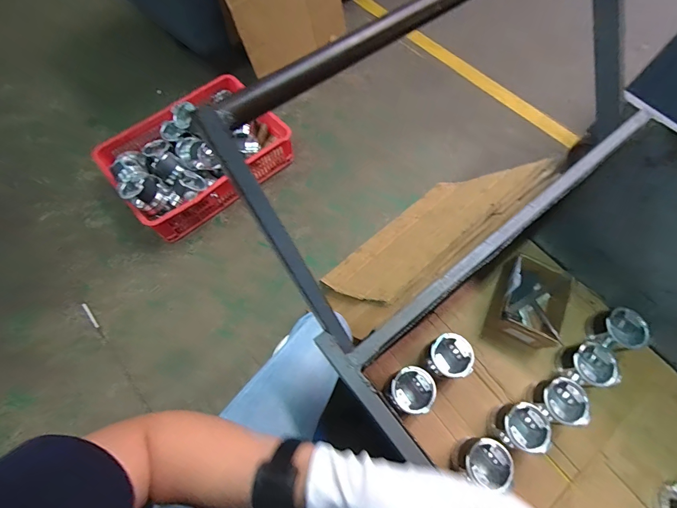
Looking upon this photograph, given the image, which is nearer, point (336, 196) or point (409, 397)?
point (409, 397)

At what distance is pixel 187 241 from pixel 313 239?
0.47 meters

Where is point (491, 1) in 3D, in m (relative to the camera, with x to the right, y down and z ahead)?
(0.564, -0.928, 1.257)

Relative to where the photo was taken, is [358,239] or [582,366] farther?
[358,239]

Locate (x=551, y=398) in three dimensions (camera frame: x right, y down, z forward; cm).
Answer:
(49.0, 33.3, 78.5)

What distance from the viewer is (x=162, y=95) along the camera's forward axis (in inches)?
65.94

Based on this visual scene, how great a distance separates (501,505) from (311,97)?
5.341 ft

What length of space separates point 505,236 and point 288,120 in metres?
1.29

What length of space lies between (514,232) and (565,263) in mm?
568

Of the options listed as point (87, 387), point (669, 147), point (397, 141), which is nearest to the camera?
point (669, 147)

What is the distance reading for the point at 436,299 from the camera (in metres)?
0.48

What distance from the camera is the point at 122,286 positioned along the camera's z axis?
1173 millimetres

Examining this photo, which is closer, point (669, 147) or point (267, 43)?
point (669, 147)

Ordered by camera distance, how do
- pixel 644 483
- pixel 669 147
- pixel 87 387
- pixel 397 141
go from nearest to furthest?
pixel 669 147 → pixel 644 483 → pixel 87 387 → pixel 397 141

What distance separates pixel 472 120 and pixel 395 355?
1096 millimetres

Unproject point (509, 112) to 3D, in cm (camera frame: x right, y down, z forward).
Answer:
(72.0, -59.4, 143.4)

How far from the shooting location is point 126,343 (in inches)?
44.81

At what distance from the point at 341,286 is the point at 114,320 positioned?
0.77m

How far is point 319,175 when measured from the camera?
141.0 centimetres

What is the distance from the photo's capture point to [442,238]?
2.846 feet

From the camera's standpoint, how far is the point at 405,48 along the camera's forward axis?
4.686 ft

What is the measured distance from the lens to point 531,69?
134.5 cm

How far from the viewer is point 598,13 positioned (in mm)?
575
